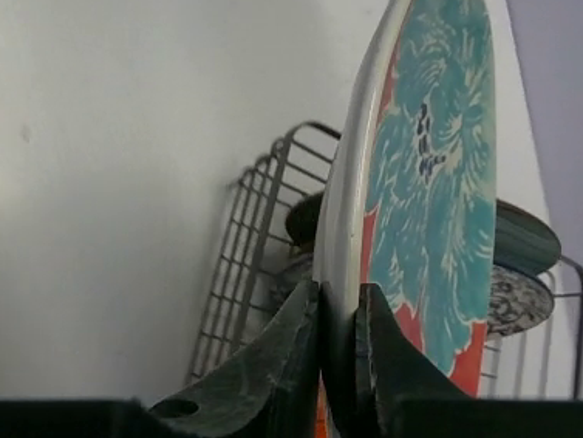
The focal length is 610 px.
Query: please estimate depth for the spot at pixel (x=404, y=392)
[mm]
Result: About 79 mm.
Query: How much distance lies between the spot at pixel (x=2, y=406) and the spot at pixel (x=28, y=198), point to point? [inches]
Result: I'd say 16.8 in.
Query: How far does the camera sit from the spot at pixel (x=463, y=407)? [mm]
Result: The spot at pixel (x=463, y=407) sits about 33 mm away.
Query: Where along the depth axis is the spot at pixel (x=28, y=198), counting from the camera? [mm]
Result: Roughly 431 mm from the viewpoint.
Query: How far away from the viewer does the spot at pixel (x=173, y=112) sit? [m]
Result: 0.497 m.
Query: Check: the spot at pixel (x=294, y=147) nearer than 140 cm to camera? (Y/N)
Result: Y
